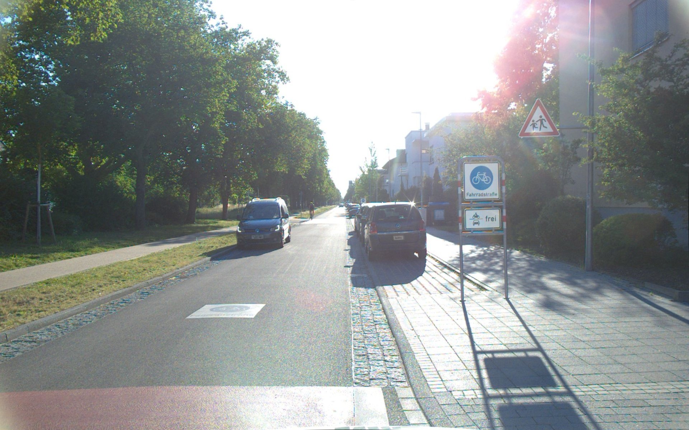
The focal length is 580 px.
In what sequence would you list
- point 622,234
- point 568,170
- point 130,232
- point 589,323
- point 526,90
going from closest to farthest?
point 589,323 → point 622,234 → point 568,170 → point 130,232 → point 526,90

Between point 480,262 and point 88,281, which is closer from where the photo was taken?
point 88,281

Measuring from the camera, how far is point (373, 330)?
7633mm

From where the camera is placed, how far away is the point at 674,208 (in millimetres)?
11392

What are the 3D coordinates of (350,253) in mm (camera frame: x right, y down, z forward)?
(-2, 1338, 19130)

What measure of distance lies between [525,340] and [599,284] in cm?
427

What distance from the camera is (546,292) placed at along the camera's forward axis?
31.8ft

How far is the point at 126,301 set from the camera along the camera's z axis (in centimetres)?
1026

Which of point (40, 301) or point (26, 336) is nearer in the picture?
point (26, 336)

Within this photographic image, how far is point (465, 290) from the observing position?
10.4 meters

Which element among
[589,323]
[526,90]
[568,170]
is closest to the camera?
[589,323]

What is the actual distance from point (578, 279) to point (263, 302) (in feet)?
19.1

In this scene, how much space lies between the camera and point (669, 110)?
9.80 m

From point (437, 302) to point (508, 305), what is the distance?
3.81 feet

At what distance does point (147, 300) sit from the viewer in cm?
1024

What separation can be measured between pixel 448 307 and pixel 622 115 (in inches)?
179

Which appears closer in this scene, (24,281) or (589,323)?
(589,323)

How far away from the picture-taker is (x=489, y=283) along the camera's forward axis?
10958 millimetres

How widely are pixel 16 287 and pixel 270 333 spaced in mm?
6389

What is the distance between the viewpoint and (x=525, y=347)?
6212mm

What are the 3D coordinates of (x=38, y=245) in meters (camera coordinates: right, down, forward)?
(-9.89, 1.03, 18.40)

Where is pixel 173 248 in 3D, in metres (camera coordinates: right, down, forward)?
(-6.23, 1.25, 20.43)

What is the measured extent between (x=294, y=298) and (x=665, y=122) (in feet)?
22.8
